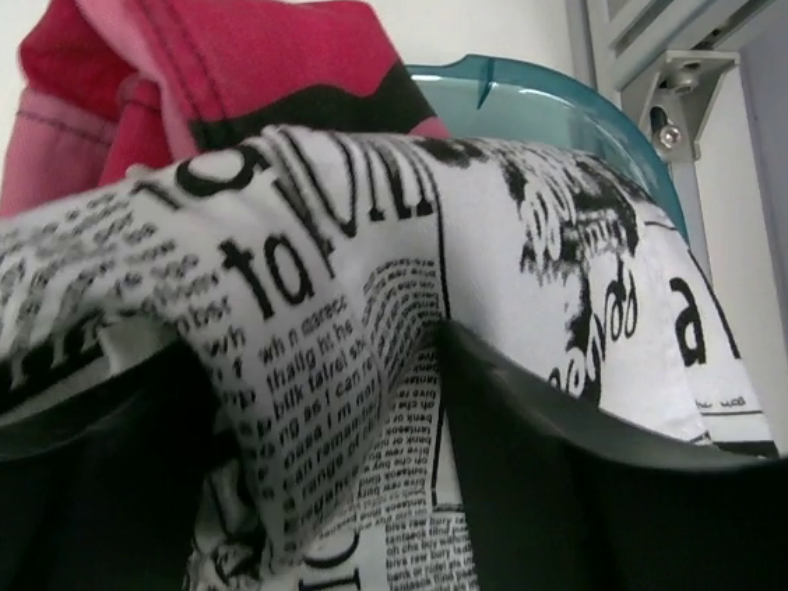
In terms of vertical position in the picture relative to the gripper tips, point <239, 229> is further up.
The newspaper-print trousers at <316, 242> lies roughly 2.0in from the fingertips.
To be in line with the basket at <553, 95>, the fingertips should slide 3.6in to the right.
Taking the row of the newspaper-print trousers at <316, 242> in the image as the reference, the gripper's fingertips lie below it.
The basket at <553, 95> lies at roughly 8.8in from the camera.
